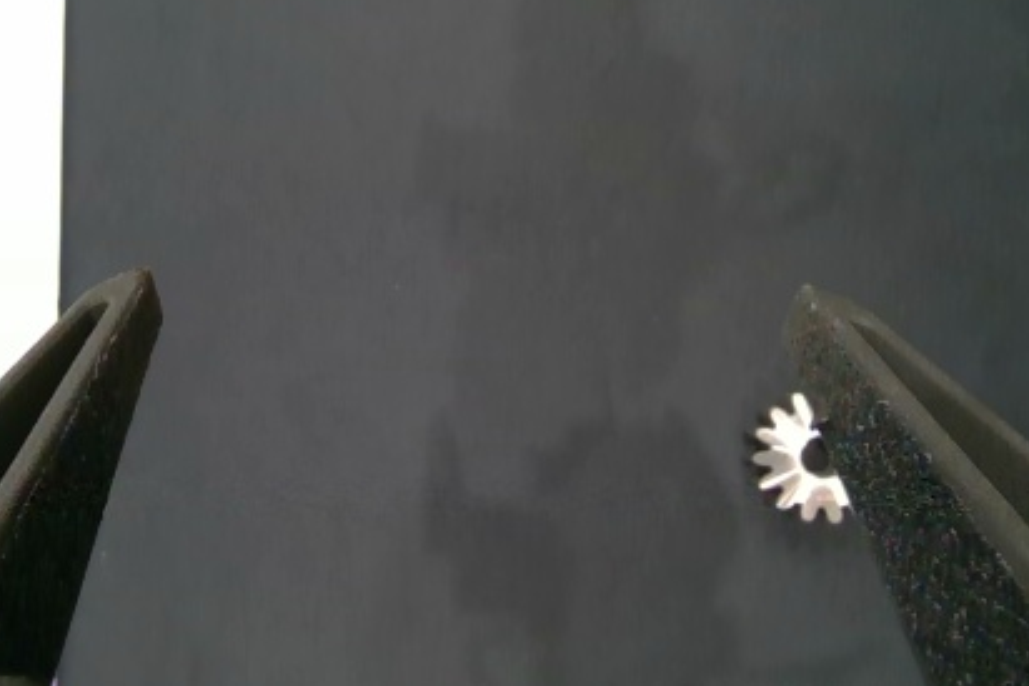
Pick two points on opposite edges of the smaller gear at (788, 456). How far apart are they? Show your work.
Actual size ~ 4.3 cm
Endpoints: (771, 415), (814, 516)
Size in pixels = sqrt((814 - 771)**2 + (516 - 415)**2) = 110 px
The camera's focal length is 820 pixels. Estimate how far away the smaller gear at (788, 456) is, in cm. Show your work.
Depth = focal length * actual size / size in pixels = 820 * 4.3 / 110 = 32.1 cm
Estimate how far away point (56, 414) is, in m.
0.090
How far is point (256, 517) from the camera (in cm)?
40.1
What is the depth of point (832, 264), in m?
0.348
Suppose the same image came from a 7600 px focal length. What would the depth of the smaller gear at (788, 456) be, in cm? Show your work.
Depth = focal length * actual size / size in pixels = 7600 * 4.3 / 110 = 297.1 cm
